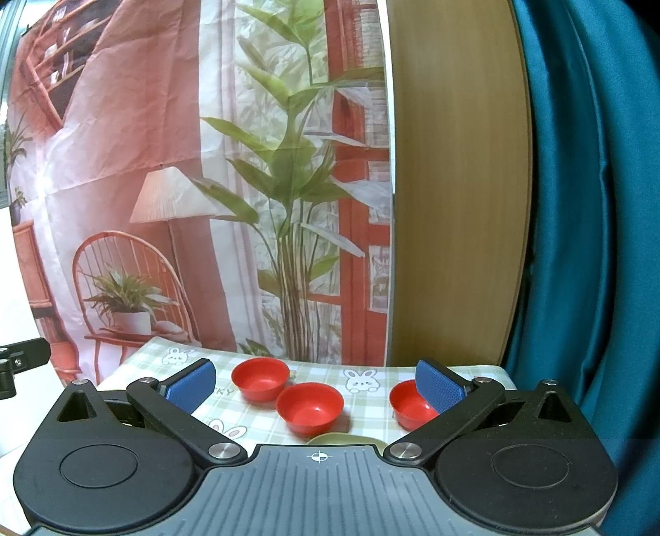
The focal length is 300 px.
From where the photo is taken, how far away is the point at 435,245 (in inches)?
26.06

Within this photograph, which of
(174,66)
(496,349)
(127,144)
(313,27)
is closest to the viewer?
(313,27)

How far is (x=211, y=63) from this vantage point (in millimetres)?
498

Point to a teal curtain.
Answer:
[598, 248]

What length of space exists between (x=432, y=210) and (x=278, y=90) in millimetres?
419

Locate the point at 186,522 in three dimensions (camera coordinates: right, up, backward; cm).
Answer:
(-2.1, -3.7, -3.6)

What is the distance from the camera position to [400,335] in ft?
2.560

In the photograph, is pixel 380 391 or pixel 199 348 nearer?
pixel 380 391

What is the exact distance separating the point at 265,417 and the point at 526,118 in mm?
823

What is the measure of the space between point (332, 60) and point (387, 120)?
0.169 m

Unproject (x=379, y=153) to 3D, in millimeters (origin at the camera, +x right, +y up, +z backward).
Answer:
(128, 272, -555)

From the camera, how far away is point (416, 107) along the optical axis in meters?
0.552

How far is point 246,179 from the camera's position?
608 millimetres

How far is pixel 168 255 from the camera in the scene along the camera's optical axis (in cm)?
71.0

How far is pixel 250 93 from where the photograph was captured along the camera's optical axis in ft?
1.729

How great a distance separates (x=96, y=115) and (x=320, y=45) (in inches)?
22.95

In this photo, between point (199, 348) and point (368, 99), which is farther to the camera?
point (199, 348)

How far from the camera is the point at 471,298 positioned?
662 mm
